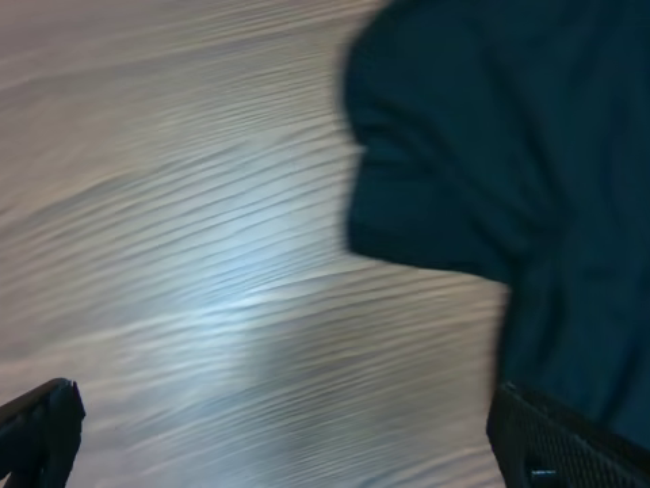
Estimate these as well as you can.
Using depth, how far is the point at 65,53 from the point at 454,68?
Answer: Roughly 33.0 cm
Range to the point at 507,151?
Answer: Roughly 38.1 cm
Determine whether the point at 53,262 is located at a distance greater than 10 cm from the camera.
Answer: Yes
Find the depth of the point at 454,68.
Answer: Roughly 38.0 cm
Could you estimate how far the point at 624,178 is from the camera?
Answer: Roughly 39.0 cm
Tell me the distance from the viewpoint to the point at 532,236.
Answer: Roughly 37.7 cm
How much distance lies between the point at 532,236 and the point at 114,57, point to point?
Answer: Roughly 38.1 cm
